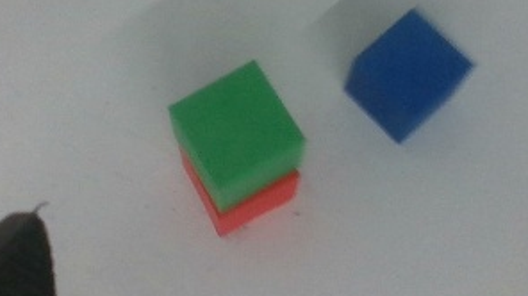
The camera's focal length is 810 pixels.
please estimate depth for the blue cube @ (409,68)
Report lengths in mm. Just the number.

457

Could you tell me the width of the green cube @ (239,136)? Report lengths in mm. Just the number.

51

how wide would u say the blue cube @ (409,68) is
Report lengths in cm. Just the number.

6.5

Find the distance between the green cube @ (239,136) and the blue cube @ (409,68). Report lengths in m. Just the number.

0.121

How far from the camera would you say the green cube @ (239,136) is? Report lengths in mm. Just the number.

386

